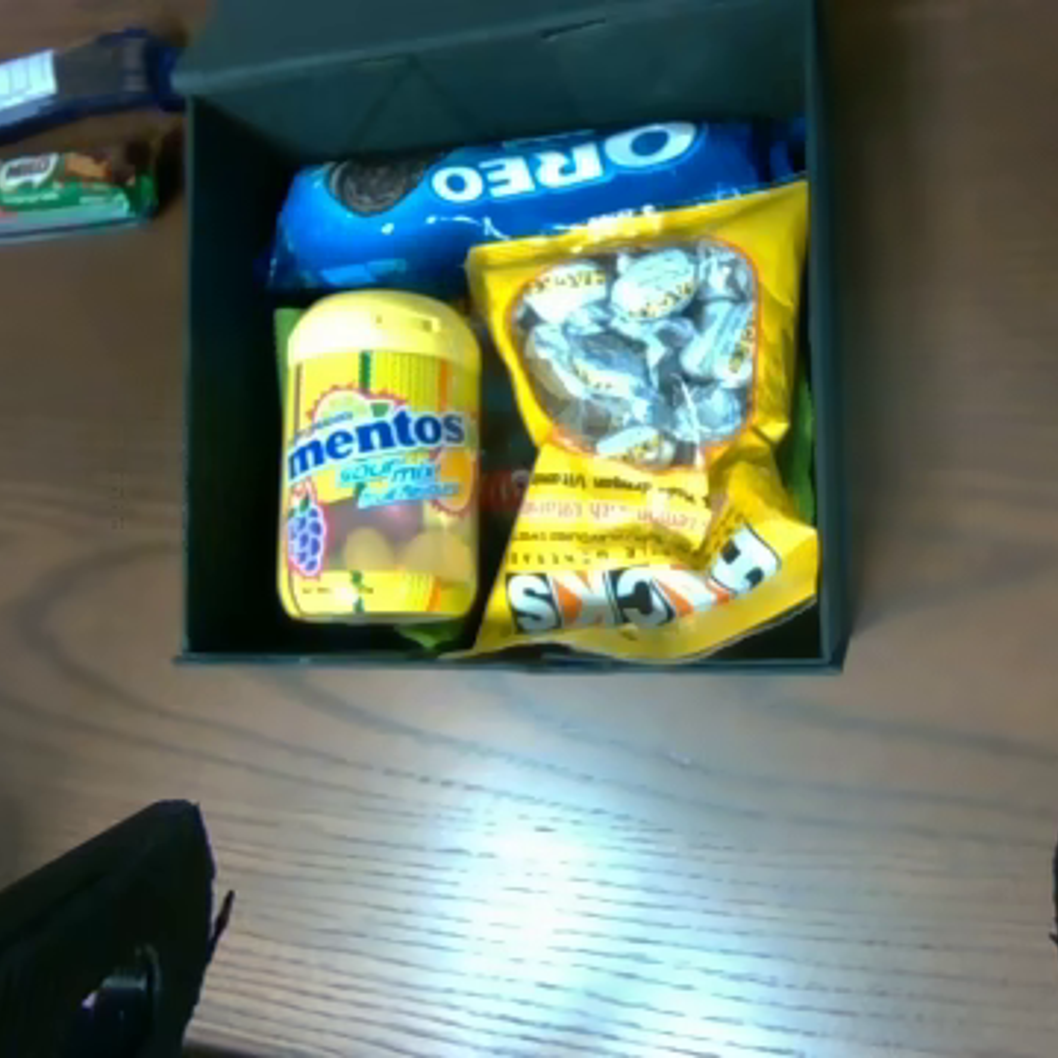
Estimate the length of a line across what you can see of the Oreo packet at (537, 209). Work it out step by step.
Real size ≈ 16.6 cm
Edges: (275, 241), (765, 182)
Apparent size = √((765 − 275)² + (241 − 182)²) = 494 px
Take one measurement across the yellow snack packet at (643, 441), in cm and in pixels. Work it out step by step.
Real size ≈ 13.4 cm
Edges: (643, 216), (643, 659)
Apparent size = 659 − 216 = 443 px
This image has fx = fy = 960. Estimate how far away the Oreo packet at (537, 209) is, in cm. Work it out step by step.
Distance from the camera = focal length × real size / apparent size = 960 × 16.6 / 494 = 32.3 cm
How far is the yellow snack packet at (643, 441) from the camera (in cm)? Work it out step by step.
Distance from the camera = focal length × real size / apparent size = 960 × 13.4 / 443 = 29.0 cm
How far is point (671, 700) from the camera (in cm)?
33.1
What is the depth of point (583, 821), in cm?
33.7
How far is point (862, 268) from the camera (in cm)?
32.1
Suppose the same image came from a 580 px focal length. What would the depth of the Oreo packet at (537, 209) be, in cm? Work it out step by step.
Distance from the camera = focal length × real size / apparent size = 580 × 16.6 / 494 = 19.5 cm
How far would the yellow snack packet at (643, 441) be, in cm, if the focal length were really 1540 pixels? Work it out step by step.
Distance from the camera = focal length × real size / apparent size = 1540 × 13.4 / 443 = 46.6 cm
